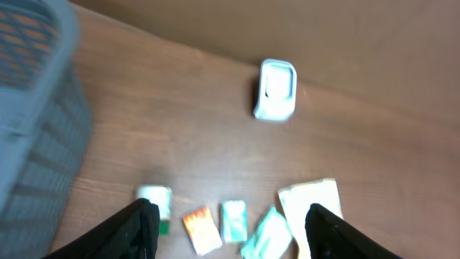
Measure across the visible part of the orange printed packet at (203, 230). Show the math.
Real span ≈ 5.2 cm
Opposite edges: (189, 237), (215, 225)
Apparent span = sqrt((215 - 189)^2 + (237 - 225)^2) = 29 px
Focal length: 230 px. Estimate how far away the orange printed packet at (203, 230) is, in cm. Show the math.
Depth = focal length * real span / apparent span = 230 * 5.2 / 29 = 41.2 cm
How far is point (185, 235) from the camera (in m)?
0.466
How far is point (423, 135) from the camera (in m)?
0.738
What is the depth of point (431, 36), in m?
0.484
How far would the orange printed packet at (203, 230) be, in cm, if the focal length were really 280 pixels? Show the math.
Depth = focal length * real span / apparent span = 280 * 5.2 / 29 = 50.2 cm
